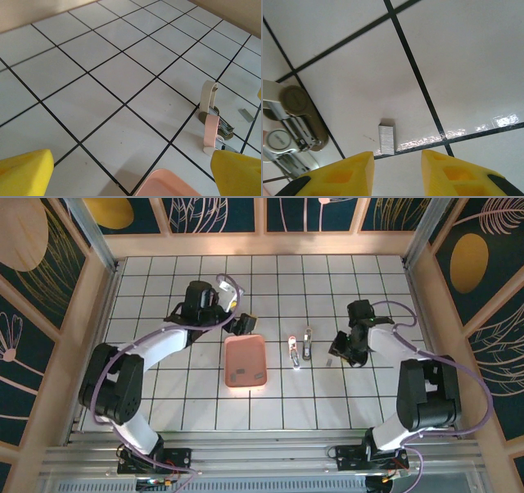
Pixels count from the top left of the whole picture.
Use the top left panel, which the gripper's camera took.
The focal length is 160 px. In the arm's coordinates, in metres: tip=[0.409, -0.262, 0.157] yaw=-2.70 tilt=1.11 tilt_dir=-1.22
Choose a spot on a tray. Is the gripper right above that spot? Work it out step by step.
Tray: at (165, 186)
Going straight down, the gripper lands at: (113, 190)
Offset right in the picture ≈ 0.070 m
Offset up in the picture ≈ 0.007 m
Picture right, in the arm's axes = (cos(yaw), sin(yaw)) = (cos(-2.70), sin(-2.70)) = (-0.904, -0.427)
Picture up, in the arm's axes = (-sin(yaw), cos(yaw)) = (0.427, -0.904)
Move = offset right * picture right + offset up * picture up = 0.070 * (-0.904, -0.427) + 0.007 * (0.427, -0.904) = (-0.060, -0.036) m
Goal = tip + move = (0.409, -0.262) + (-0.060, -0.036) = (0.349, -0.298) m
Length of the move = sqrt((-0.060)^2 + (-0.036)^2) = 0.070 m
Lined up (within 0.02 m)? 0.070 >= 0.02, so no
